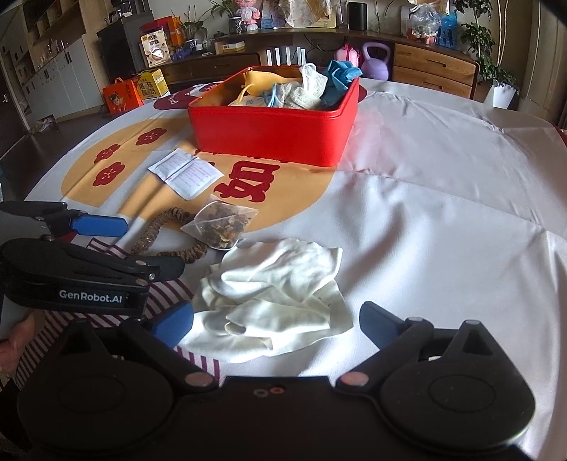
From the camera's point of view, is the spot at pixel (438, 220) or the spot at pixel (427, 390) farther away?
the spot at pixel (438, 220)
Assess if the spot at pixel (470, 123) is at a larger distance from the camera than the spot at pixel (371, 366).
yep
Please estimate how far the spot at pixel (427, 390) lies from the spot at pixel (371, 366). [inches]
0.7 in
